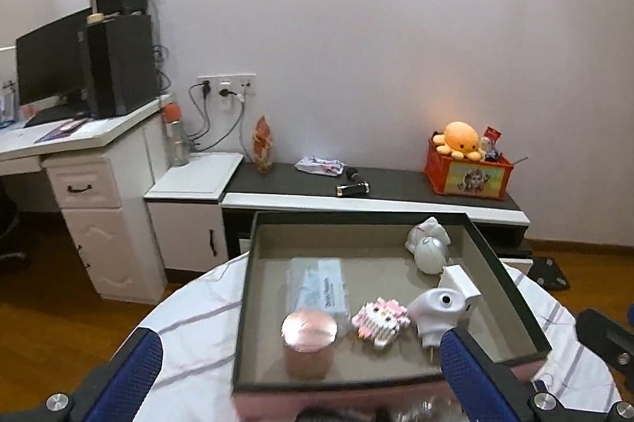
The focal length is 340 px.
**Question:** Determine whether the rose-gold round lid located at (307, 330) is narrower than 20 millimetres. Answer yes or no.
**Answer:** no

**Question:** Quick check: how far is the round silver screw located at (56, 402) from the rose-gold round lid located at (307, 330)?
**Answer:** about 21.6 centimetres

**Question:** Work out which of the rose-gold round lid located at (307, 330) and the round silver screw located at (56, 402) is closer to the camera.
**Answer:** the round silver screw

